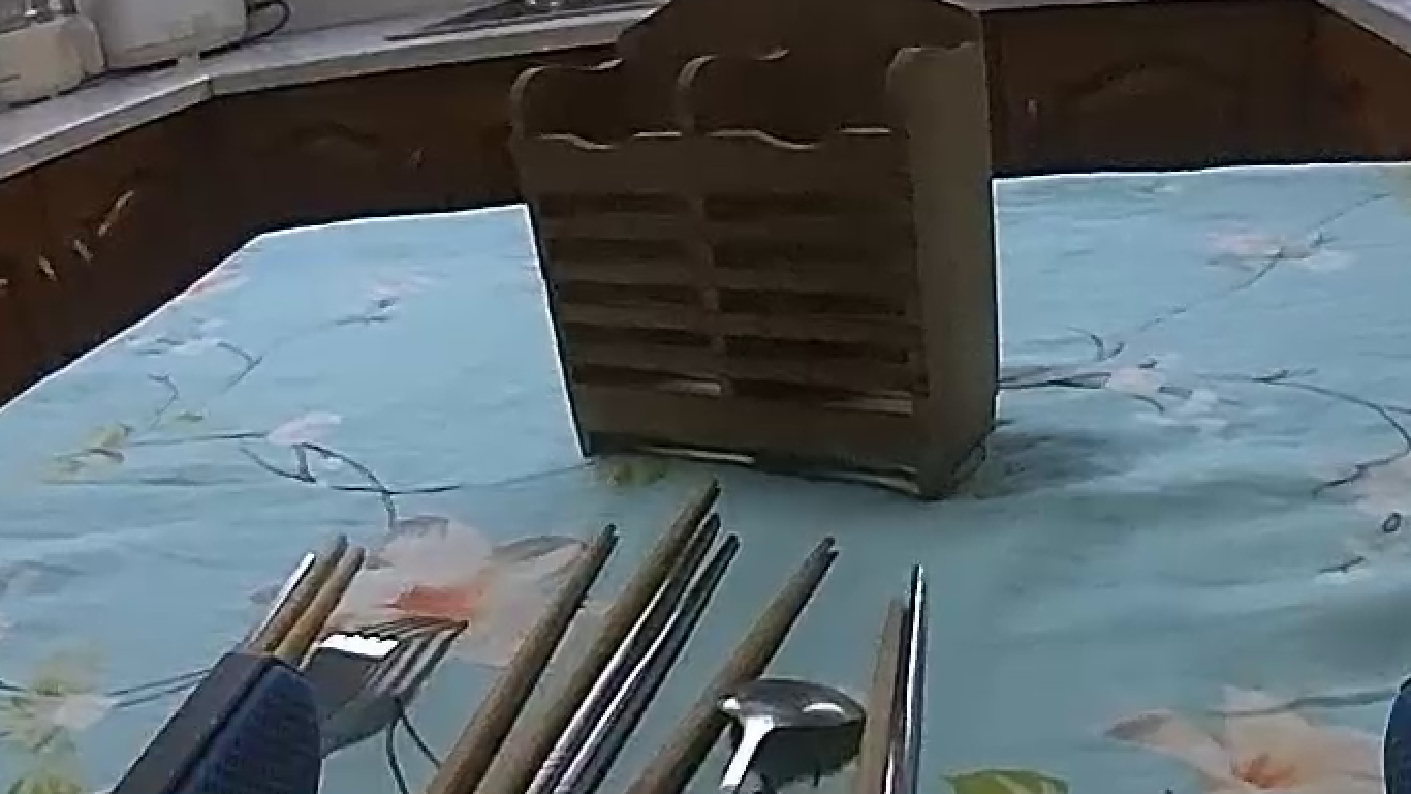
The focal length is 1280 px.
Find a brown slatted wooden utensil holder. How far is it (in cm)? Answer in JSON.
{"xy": [759, 203], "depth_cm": 39.1}
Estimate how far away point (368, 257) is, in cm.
73.2
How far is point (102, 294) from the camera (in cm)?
136.9
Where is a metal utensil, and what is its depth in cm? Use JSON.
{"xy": [907, 697], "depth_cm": 29.8}
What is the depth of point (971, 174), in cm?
40.2
